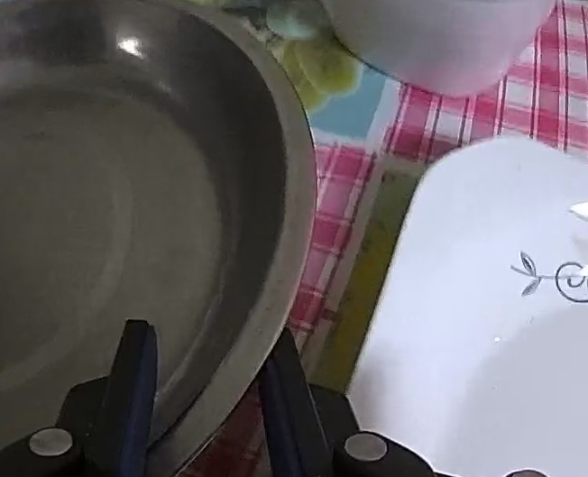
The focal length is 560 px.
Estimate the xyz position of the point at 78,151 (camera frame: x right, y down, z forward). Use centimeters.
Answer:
(-7.8, -3.1, 18.8)

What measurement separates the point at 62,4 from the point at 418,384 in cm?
18.7

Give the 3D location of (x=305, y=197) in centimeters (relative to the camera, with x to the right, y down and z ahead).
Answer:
(0.3, -1.0, 13.5)

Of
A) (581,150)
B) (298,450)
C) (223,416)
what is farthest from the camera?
(581,150)

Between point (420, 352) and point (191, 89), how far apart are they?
0.375 ft

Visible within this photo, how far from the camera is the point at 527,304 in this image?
0.495 feet

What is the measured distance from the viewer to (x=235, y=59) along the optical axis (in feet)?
0.545

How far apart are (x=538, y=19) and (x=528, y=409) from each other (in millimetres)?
126

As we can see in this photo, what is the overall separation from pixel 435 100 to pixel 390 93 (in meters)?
0.018

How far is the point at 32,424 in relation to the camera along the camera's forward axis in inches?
5.46

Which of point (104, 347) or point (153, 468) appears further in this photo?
point (104, 347)

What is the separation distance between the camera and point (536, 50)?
21.7cm

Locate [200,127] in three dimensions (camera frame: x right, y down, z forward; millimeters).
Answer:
(-31, -37, 182)

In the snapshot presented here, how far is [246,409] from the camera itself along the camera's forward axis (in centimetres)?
15.1

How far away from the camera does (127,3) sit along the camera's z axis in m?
0.186

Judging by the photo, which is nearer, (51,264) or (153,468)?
(153,468)

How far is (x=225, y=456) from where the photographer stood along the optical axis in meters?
0.145

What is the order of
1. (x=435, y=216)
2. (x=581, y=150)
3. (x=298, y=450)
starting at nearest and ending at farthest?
(x=298, y=450) < (x=435, y=216) < (x=581, y=150)

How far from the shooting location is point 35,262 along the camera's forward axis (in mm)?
167

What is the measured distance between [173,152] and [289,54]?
0.072 m

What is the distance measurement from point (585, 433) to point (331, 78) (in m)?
0.157

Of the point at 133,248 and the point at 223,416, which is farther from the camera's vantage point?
the point at 133,248

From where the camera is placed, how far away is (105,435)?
0.080 metres
